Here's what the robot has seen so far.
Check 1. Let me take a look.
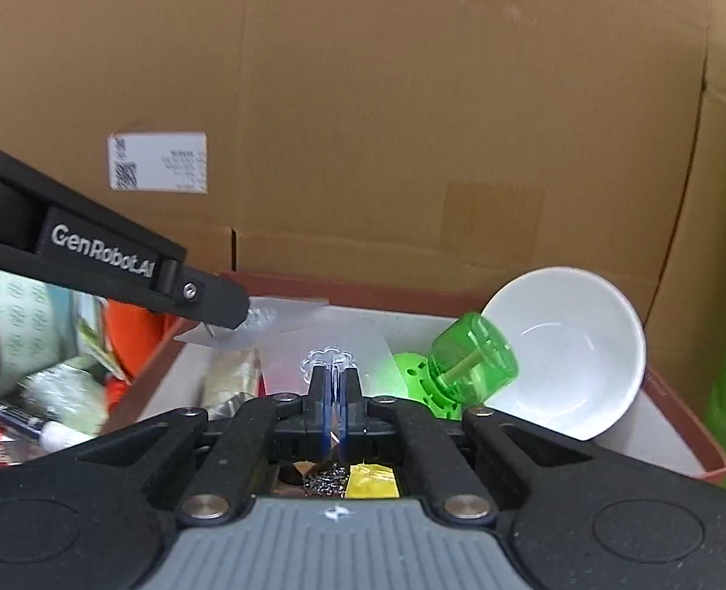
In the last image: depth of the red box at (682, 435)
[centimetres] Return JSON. {"result_cm": 18}
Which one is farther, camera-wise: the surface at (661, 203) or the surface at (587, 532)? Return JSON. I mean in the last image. {"result": "surface at (661, 203)"}
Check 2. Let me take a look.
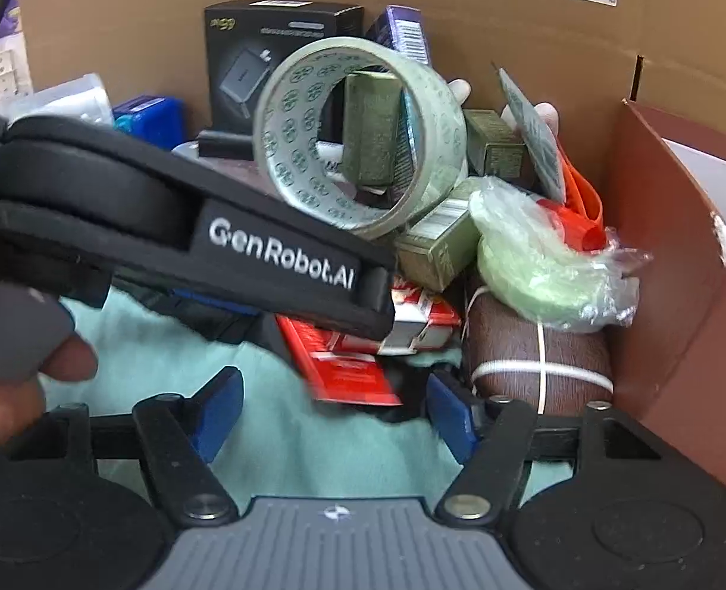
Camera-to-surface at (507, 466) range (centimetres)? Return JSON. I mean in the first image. {"result_cm": 7}
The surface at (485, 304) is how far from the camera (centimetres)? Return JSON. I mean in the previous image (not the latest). {"result_cm": 28}
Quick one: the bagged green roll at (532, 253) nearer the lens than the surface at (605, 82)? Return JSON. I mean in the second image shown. {"result": true}
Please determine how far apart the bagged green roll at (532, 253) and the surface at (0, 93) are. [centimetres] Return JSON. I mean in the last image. {"result_cm": 72}
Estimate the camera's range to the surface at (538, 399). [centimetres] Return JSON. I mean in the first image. {"result_cm": 25}
